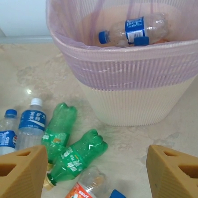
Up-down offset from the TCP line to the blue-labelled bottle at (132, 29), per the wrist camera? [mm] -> up 17
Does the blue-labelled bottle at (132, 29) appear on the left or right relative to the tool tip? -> right
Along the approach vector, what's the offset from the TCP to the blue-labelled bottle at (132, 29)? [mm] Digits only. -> 341
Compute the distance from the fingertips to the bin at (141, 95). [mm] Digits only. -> 214
